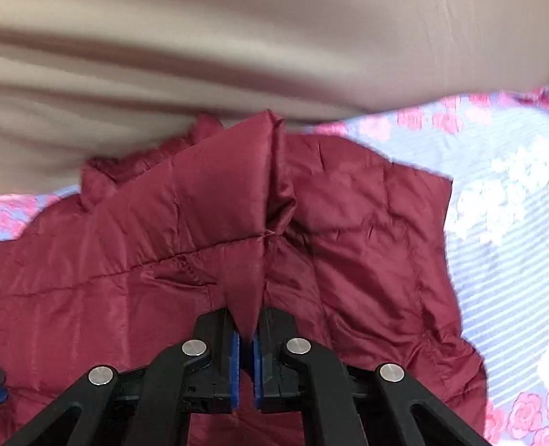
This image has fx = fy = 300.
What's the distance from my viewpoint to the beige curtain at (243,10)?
~19.6 cm
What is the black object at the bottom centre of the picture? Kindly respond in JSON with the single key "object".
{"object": "gripper"}
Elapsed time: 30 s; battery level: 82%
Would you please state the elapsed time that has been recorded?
The recorded elapsed time is 30 seconds.
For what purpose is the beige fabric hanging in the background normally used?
Hanging fabric of this kind is normally used as a curtain to block light or provide privacy.
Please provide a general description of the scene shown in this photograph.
A black two-fingered gripper reaches in from the bottom of the picture and holds a raised fold of dark red fabric. The fabric lies on a pale surface decorated with pink and white floral patterns. Beige fabric hangs in folds across the background.
